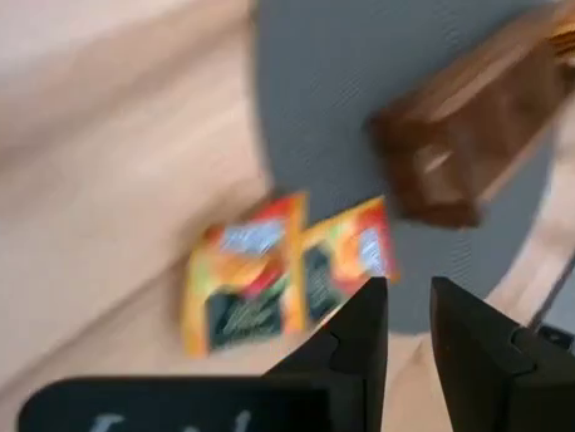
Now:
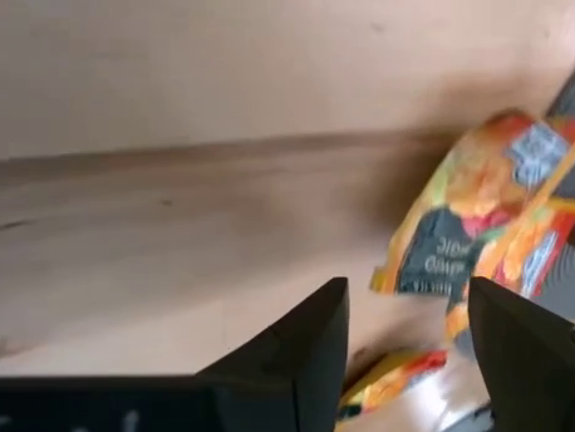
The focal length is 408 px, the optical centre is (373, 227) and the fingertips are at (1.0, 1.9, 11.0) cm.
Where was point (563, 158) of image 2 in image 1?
[286, 222]
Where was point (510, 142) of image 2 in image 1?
[220, 246]
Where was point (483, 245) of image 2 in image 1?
[283, 289]
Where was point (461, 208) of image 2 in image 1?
[239, 280]
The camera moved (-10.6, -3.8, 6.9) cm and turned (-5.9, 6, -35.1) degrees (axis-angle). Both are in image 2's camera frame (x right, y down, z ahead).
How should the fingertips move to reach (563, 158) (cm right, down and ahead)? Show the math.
Same point in image 1: (286, 222)
Lens distortion: small
With the camera's turn undone = (286, 222) rotated by (5.9, -6, 35.1) degrees = (274, 117)
Disparity in x = 274 - 563 = -289 px
Pixels from centre = 274 - 373 = -99 px
Depth = (focal length * move right - pixels from centre * move ahead) / disparity = (408 * (-10.6) - (-99) * 6.9) / (-289) = (-4324.8 - (-683.1)) / (-289) = -3641.7 / (-289) = 12.6 cm
Right of the camera = (x - centre x) * depth / focal length = (563 - 373) * 12.6 / 408 = 5.9 cm
Down from the camera = (y - centre y) * depth / focal length = (158 - 227) * 12.6 / 408 = -2.1 cm
From the fingertips = (right, down, depth) - fingertips = (5.9, -2.1, 12.6) - (1.0, 1.9, 11.0) = (4.9, -4.0, 1.6) cm
Would the fingertips close on that exact spot? no
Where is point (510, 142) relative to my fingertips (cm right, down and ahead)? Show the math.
Same point in image 1: (220, 246)
Lens distortion: small
With the camera's turn undone = (220, 246) rotated by (5.9, -6, 35.1) degrees = (201, 96)
Disparity in x = 201 - 510 = -309 px
Pixels from centre = 201 - 373 = -172 px
Depth = (focal length * move right - pixels from centre * move ahead) / disparity = (408 * (-10.6) - (-172) * 6.9) / (-309) = (-4324.8 - (-1186.8)) / (-309) = -3138 / (-309) = 10.2 cm
Right of the camera = (x - centre x) * depth / focal length = (510 - 373) * 10.2 / 408 = 3.4 cm
Down from the camera = (y - centre y) * depth / focal length = (142 - 227) * 10.2 / 408 = -2.1 cm
From the fingertips = (right, down, depth) - fingertips = (3.4, -2.1, 10.2) - (1.0, 1.9, 11.0) = (2.4, -4.0, -0.8) cm
Would the fingertips close on that exact spot? no
